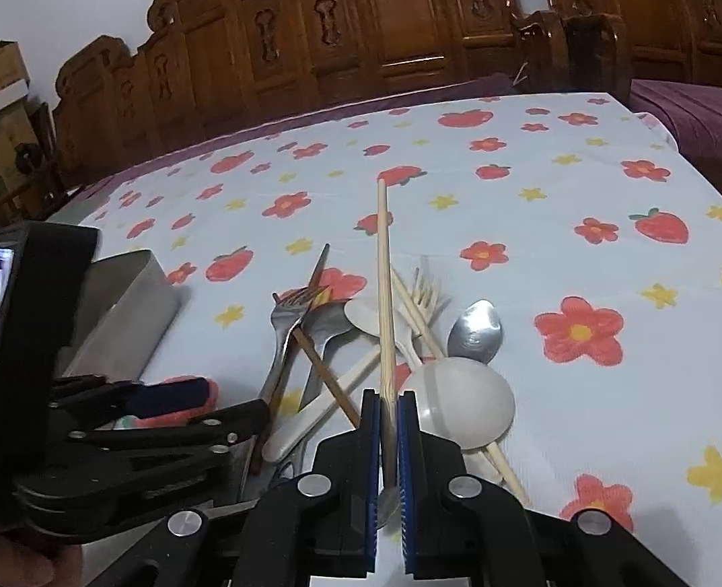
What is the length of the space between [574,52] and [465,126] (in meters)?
0.52

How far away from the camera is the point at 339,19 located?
1.12m

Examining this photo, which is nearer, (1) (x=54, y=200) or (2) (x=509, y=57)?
(2) (x=509, y=57)

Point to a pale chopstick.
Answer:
(385,287)

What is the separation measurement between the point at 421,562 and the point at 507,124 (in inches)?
21.14

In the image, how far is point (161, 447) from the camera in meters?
0.14

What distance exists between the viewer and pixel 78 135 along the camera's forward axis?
154.4 cm

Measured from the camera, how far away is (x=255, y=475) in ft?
0.66

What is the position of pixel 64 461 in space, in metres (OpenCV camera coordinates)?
(-0.105, 0.057, 0.108)

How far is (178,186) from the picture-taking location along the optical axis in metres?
0.64

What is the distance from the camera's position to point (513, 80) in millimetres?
1017

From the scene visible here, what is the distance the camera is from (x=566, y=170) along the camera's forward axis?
360 mm

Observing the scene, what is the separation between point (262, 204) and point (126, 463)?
38.2 cm

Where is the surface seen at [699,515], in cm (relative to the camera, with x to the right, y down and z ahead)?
(14.7, 9.8, 11.6)

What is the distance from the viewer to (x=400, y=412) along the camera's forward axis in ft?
0.36

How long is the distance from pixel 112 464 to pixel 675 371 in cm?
26.4

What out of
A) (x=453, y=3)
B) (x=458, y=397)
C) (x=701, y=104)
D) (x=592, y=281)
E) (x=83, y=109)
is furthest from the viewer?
(x=83, y=109)

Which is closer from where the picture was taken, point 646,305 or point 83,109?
point 646,305
